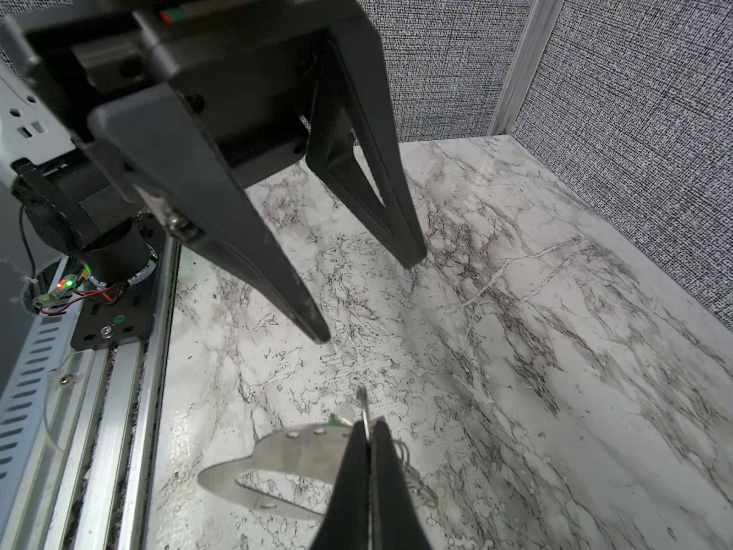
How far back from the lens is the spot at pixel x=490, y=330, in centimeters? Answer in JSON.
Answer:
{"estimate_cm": 38.7}
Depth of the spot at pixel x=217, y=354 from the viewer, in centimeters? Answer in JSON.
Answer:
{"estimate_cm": 34.2}
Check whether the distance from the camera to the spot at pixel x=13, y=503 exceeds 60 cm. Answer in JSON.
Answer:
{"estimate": false}
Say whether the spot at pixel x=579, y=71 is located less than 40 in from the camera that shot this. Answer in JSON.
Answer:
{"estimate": true}
